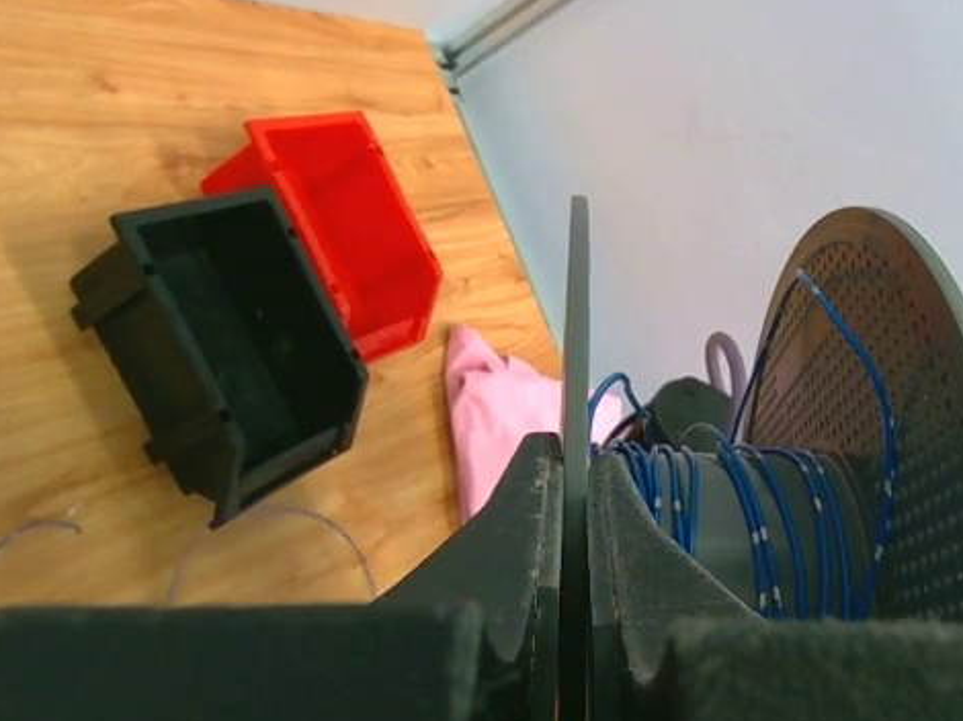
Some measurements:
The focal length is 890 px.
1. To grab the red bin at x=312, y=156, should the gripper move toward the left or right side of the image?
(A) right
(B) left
B
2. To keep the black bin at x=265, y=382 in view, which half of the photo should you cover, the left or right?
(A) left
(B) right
B
